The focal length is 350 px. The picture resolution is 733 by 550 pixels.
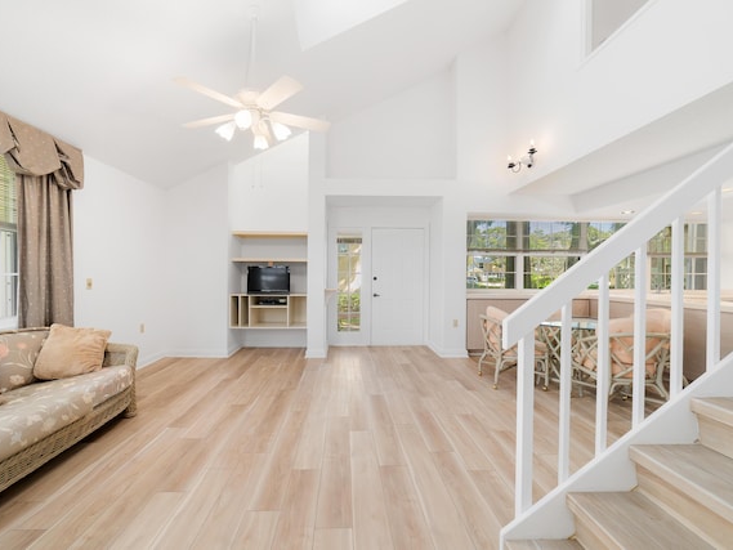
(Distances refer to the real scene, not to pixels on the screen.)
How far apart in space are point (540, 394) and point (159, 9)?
4.56 m

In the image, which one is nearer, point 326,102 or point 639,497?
point 639,497

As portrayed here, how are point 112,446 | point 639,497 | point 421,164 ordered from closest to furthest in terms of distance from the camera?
point 639,497 < point 112,446 < point 421,164

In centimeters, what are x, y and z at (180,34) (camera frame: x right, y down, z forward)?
(-143, -185, 267)

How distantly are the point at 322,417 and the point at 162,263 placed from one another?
3.39 meters

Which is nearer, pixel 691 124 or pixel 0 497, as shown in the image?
pixel 0 497

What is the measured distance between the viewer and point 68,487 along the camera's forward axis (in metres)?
1.91

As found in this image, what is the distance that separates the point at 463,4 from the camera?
13.7 ft

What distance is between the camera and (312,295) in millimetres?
5010

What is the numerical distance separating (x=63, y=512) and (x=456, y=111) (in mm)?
5740

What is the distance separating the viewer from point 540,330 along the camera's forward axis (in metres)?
3.79

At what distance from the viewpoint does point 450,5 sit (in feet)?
13.4

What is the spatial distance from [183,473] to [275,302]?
3.31 metres

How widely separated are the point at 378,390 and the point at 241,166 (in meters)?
3.93

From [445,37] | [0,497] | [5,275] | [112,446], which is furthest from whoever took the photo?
[445,37]

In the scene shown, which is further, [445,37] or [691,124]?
[445,37]

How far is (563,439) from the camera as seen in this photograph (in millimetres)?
1482

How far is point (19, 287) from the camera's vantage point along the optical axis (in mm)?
2762

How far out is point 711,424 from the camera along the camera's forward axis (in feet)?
4.74

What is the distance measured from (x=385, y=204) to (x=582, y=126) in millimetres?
2704

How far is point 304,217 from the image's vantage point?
5.60 meters

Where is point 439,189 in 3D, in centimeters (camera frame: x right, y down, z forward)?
(103, -121, 510)

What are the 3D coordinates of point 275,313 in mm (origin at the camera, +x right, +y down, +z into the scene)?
(-1464, 614, 5578)
